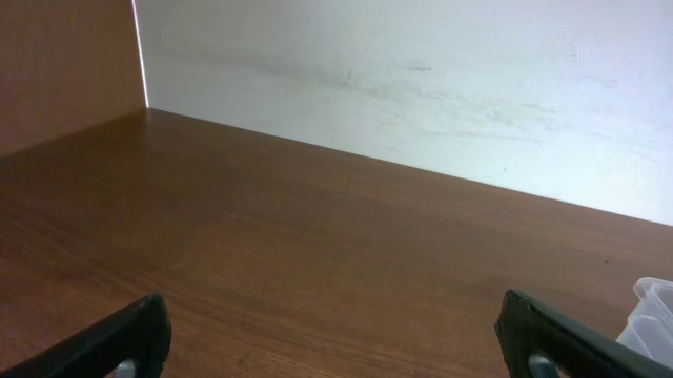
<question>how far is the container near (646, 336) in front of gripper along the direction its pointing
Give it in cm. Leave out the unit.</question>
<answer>9.8</answer>
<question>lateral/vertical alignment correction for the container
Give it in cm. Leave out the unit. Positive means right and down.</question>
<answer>(21.7, 12.5)</answer>
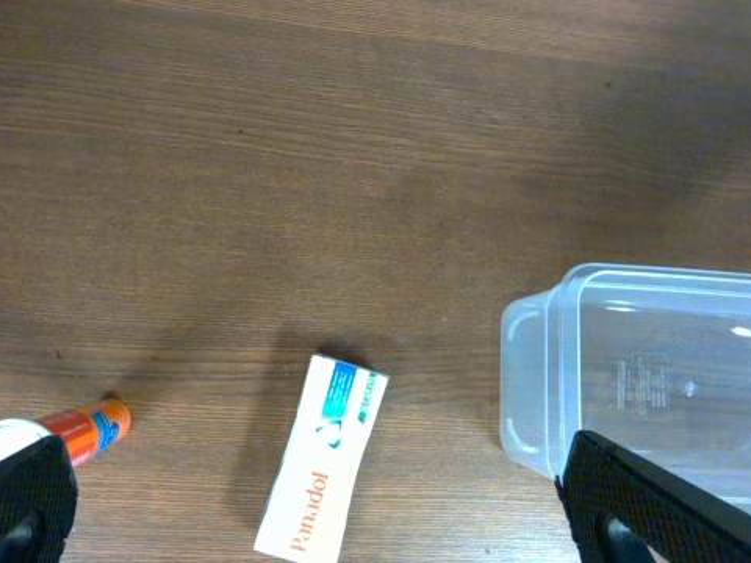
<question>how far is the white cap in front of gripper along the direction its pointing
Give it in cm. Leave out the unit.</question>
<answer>7.5</answer>
